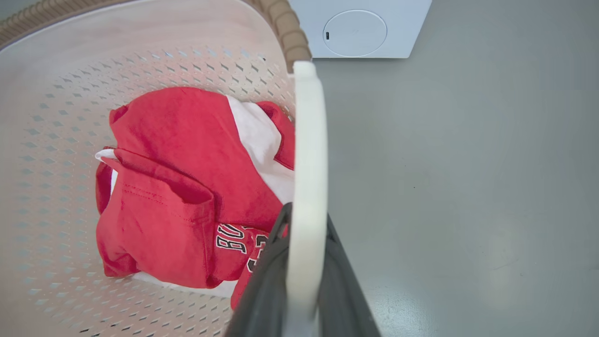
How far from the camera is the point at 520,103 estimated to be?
0.23 meters
